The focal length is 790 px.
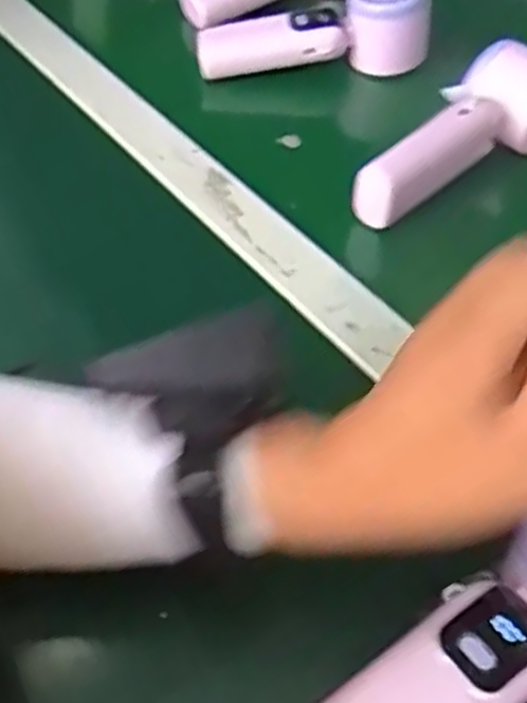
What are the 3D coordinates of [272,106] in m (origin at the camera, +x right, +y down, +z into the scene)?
(0.006, -0.189, 0.621)

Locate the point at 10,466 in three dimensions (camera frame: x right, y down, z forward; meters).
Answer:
(-0.104, 0.047, 0.311)

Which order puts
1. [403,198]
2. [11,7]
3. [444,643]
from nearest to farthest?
[444,643]
[403,198]
[11,7]

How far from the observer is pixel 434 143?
48.5cm

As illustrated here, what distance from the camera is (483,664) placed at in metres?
0.291

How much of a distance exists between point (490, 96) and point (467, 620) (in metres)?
0.346

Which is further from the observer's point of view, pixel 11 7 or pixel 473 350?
pixel 11 7

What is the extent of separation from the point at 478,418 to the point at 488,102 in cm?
30.8

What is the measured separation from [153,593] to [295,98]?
0.422 meters

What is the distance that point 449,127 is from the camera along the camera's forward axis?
1.610ft

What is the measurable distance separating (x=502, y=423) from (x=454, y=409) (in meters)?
0.015

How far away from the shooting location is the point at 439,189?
51.7 cm

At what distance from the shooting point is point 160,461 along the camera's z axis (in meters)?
0.289

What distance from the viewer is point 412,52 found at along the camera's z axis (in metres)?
0.591

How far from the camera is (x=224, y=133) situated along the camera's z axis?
63.7 centimetres

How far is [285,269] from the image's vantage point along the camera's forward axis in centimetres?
47.3

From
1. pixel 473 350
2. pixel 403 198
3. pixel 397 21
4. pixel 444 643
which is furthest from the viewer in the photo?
pixel 397 21

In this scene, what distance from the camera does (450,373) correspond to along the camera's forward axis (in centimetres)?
26.5

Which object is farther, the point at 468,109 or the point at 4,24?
the point at 4,24

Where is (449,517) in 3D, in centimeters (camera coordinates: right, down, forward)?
(6.0, 5.5, 26.4)

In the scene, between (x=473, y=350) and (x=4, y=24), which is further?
(x=4, y=24)
